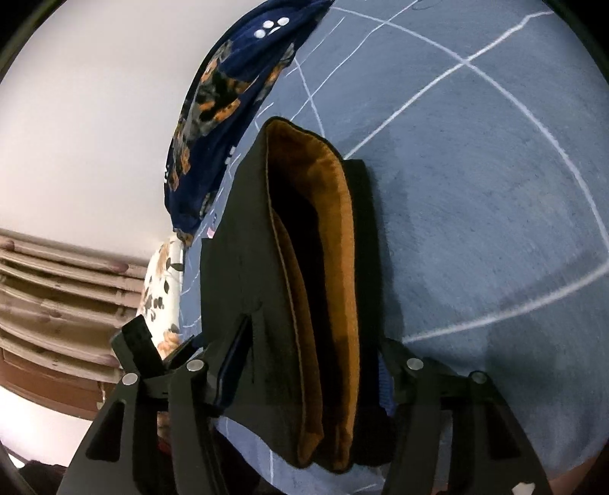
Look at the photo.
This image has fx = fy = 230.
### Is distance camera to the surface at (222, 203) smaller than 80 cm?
Yes.

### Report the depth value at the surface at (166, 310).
0.789 m.

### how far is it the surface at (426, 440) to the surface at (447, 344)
0.048 m.

